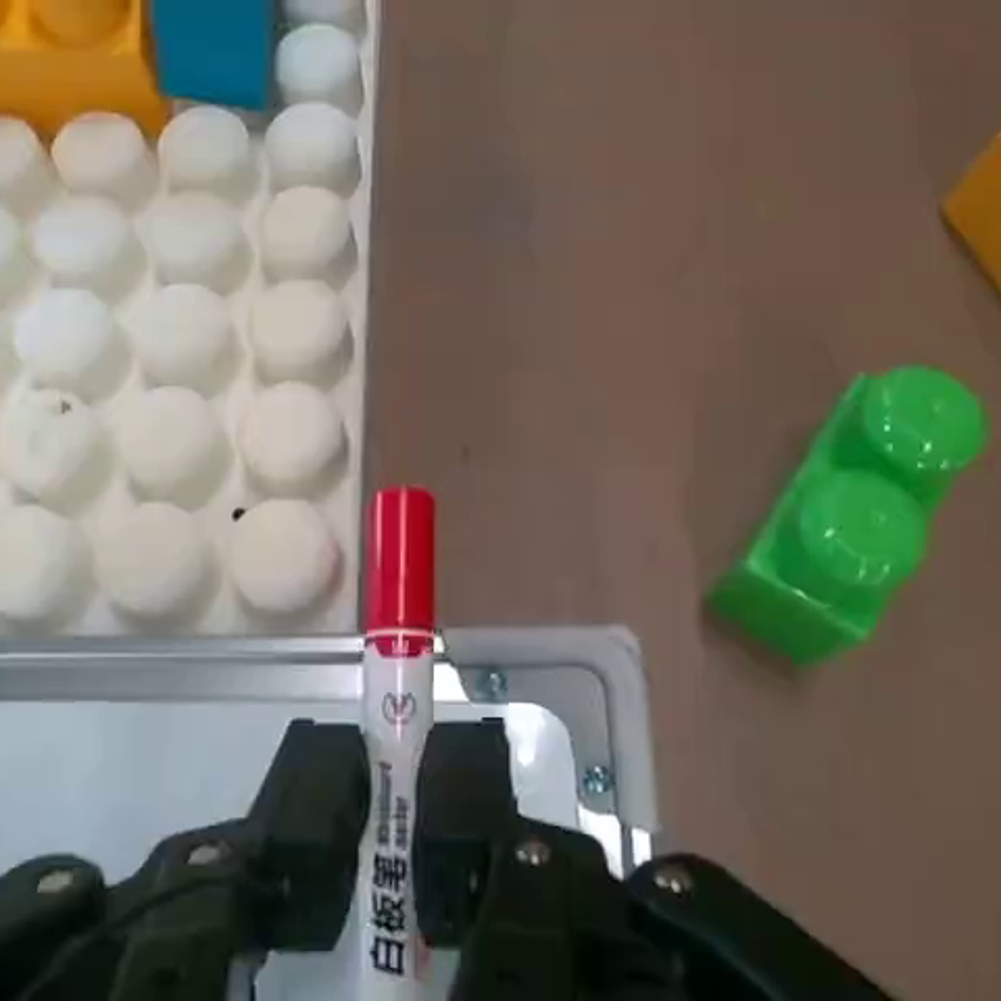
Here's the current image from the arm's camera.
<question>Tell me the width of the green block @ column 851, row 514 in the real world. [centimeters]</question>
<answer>3.5 cm.</answer>
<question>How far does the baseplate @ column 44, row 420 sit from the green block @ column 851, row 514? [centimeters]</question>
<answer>19.0 cm.</answer>
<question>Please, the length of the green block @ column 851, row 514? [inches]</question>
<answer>3.1 in.</answer>
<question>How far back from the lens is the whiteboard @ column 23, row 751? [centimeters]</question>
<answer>18.5 cm.</answer>
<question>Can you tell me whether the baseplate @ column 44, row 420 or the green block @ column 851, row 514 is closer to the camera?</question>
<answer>The green block.</answer>
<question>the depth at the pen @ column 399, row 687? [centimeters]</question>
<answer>13.5 cm.</answer>
